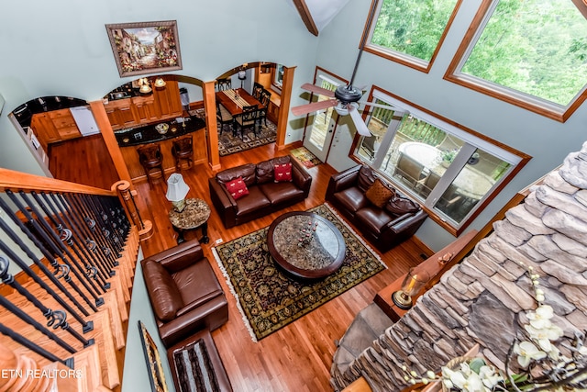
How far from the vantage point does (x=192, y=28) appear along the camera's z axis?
15.0 ft

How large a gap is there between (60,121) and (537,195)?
944 centimetres

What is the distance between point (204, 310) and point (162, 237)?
227 centimetres

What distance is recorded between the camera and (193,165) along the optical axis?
21.6 ft

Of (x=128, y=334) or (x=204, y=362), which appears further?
(x=204, y=362)

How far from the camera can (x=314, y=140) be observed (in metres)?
7.41

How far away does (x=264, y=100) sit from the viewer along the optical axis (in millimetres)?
8391

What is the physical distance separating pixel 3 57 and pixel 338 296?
5.92 meters

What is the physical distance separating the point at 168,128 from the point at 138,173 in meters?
1.25

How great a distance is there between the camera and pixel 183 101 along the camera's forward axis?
8938 mm

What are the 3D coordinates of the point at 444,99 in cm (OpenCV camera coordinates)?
(243, -155, 415)

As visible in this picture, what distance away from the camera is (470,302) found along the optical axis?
5.28ft

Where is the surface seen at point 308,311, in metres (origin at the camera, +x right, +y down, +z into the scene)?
(0.24, 1.84, 4.09)

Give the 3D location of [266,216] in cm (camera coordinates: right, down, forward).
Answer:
(-58, 43, 554)

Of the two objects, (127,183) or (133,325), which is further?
(127,183)

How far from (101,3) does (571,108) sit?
6.31 m

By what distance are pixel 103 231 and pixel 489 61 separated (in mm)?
5222

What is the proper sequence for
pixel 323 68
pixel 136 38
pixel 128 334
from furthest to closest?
pixel 323 68
pixel 136 38
pixel 128 334

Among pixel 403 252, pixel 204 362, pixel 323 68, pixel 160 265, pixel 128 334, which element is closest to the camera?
pixel 128 334

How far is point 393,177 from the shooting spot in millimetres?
5641

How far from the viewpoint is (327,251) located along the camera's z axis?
439cm

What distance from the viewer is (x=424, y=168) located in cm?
499

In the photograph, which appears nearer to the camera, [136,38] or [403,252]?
[136,38]
